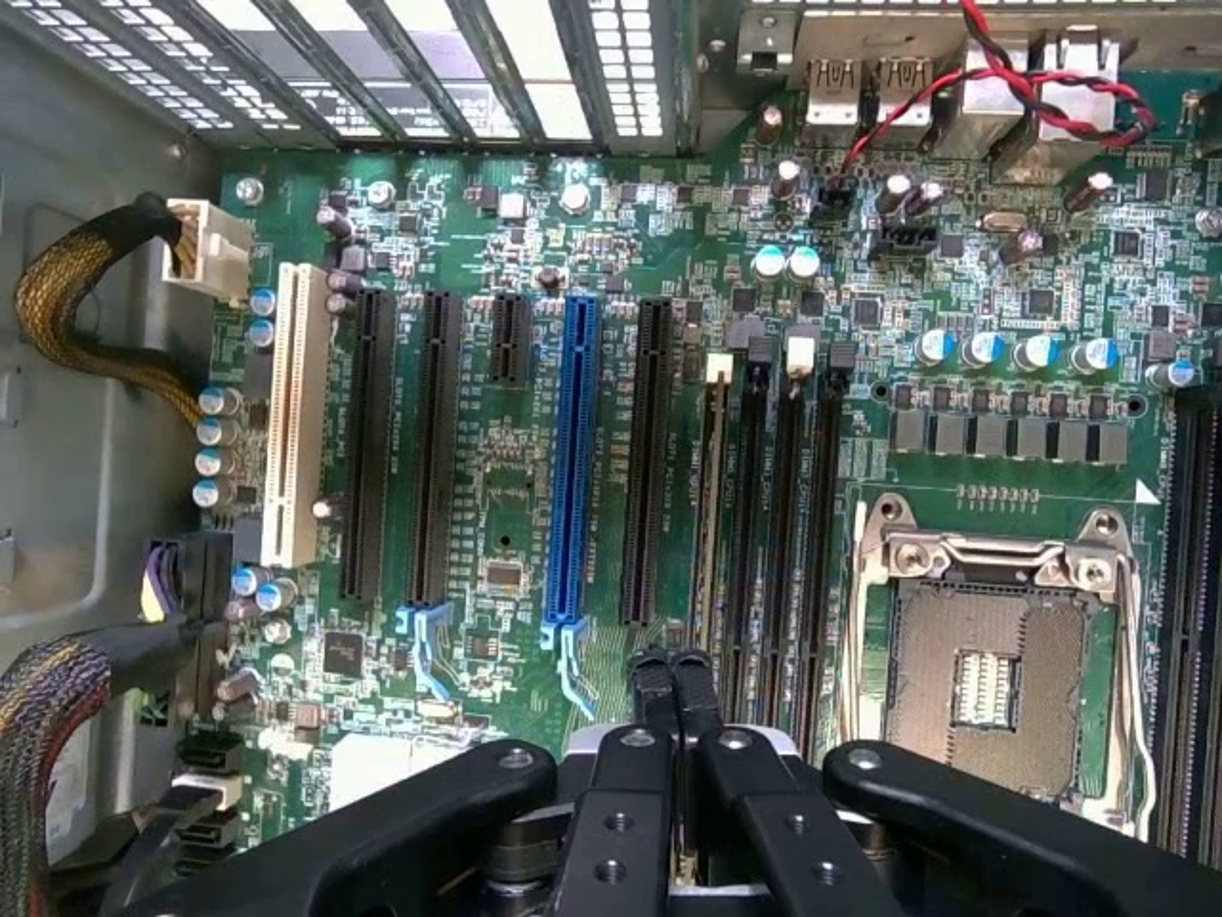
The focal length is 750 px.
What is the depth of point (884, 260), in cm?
20.8
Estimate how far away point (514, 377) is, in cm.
21.0
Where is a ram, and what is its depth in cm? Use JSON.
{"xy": [707, 518], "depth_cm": 20.9}
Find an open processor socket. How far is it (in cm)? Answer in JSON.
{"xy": [988, 677], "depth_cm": 20.4}
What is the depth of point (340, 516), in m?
0.23
